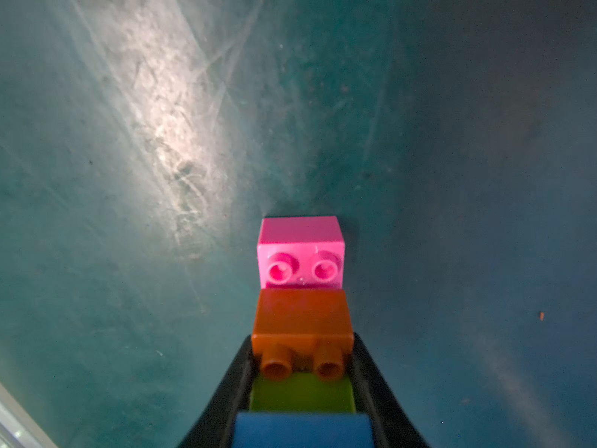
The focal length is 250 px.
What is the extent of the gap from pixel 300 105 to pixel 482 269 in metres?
0.113

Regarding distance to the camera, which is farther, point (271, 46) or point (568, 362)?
point (568, 362)

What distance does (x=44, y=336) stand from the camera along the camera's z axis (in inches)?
5.06

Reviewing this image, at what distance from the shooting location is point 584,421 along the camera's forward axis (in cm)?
19.7

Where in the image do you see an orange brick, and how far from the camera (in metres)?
(302, 322), 0.080 metres

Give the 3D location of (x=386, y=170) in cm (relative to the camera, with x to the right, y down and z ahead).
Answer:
(3.4, -2.0, 9.8)

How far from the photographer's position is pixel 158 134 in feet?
0.286

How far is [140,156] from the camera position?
0.295ft

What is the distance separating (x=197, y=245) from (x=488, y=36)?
0.414ft

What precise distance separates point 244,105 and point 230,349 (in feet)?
0.386

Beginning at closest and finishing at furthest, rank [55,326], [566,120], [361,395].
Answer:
[361,395]
[566,120]
[55,326]

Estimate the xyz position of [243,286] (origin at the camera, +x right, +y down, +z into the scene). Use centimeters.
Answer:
(-2.6, 2.8, 12.0)

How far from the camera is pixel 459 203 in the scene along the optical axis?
0.349ft

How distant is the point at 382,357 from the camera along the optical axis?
15.0cm

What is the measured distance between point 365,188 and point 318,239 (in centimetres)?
2.9

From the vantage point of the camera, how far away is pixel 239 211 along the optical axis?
10.2cm

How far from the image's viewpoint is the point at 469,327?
0.142 meters

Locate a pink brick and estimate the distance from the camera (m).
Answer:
(302, 252), 0.090 m

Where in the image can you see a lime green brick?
[302,394]

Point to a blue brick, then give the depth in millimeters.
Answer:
(302,430), 57 millimeters
